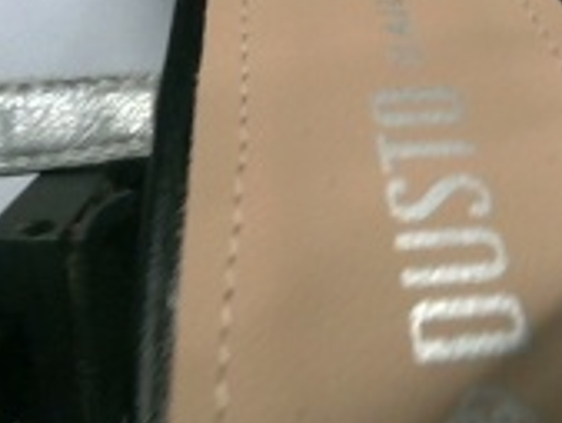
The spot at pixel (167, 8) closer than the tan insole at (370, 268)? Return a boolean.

False

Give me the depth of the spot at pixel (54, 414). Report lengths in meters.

It's 0.073 meters away.

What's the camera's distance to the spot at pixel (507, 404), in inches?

1.9 inches.

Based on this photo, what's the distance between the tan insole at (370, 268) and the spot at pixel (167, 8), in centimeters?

~9.2 centimeters

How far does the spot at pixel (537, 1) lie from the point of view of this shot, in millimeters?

Roughly 72 millimeters from the viewpoint.

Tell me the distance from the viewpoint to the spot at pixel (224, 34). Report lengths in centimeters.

Looks like 7.2 centimeters.

